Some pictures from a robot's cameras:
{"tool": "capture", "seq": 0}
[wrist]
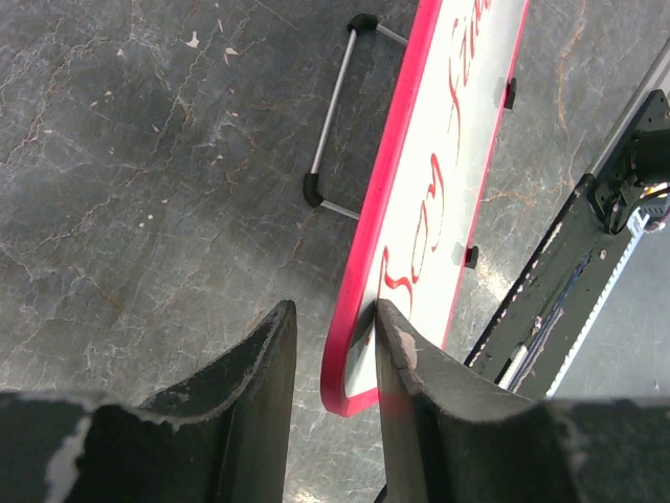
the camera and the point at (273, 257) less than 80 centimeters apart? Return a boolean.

True

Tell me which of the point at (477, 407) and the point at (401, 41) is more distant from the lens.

The point at (401, 41) is the more distant one.

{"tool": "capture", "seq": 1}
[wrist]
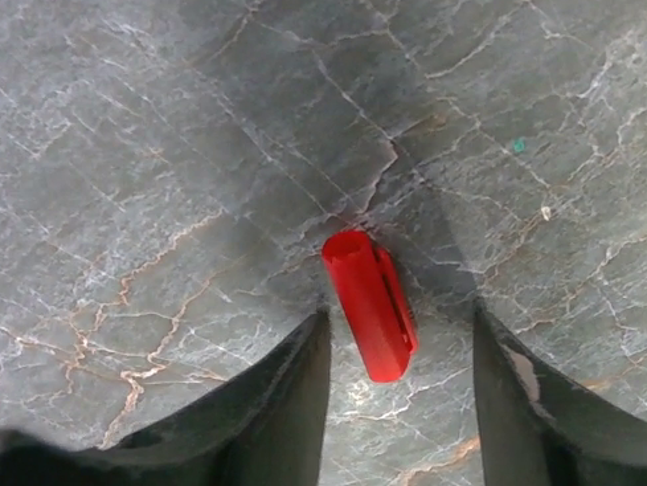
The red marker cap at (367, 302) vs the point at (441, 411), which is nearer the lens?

Pretty sure it's the red marker cap at (367, 302).

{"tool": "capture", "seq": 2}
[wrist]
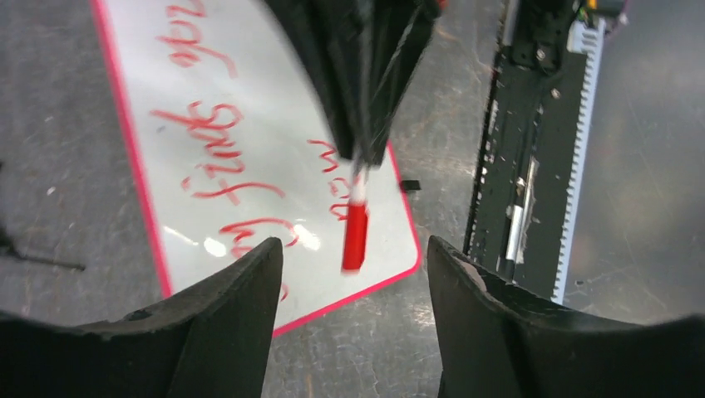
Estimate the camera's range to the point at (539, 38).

I'd say 46.8 centimeters.

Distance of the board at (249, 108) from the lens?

It's about 33.6 centimeters away.

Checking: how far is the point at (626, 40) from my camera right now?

It's about 47.4 centimeters away.

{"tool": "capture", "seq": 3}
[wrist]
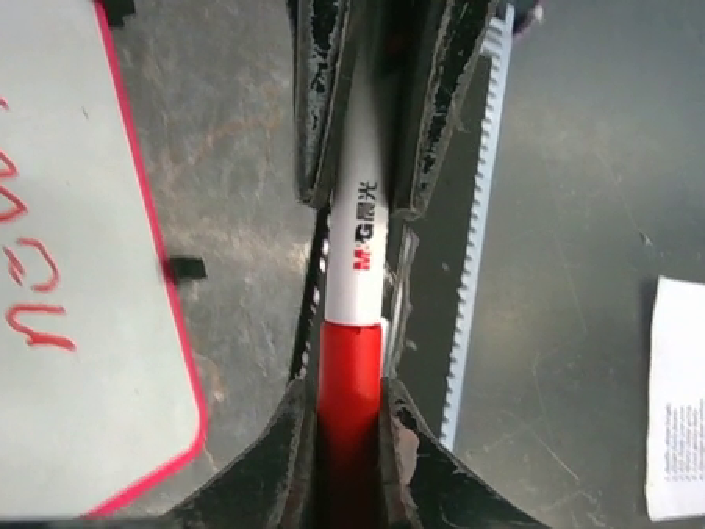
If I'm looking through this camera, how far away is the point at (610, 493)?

About 55.0 centimeters.

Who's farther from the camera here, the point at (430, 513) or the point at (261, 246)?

Probably the point at (261, 246).

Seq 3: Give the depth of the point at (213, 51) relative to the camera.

Maybe 42.9 centimeters.

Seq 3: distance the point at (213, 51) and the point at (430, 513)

approx 40.0 centimeters

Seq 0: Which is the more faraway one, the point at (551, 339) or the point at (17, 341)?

the point at (551, 339)

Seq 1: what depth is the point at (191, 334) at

It's about 15.9 centimeters away.

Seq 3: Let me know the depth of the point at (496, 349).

About 50.8 centimeters.

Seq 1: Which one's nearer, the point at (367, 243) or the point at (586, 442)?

The point at (586, 442) is nearer the lens.

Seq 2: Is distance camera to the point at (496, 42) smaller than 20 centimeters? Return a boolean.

False

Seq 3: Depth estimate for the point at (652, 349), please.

The point at (652, 349) sits about 59.0 centimeters away.

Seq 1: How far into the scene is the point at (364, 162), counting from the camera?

I'd say 12.1 centimeters.

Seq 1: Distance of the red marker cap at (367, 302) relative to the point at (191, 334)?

Best guess: 5.3 centimeters.

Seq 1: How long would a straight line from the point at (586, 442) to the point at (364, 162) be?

They're about 7.3 centimeters apart.

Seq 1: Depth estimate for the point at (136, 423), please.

The point at (136, 423) sits about 18.6 centimeters away.

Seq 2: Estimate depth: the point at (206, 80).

Its depth is about 31.6 centimeters.

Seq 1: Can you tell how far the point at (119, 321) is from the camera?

Roughly 15.9 centimeters.

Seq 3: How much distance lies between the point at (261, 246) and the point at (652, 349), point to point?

About 37.0 centimeters.

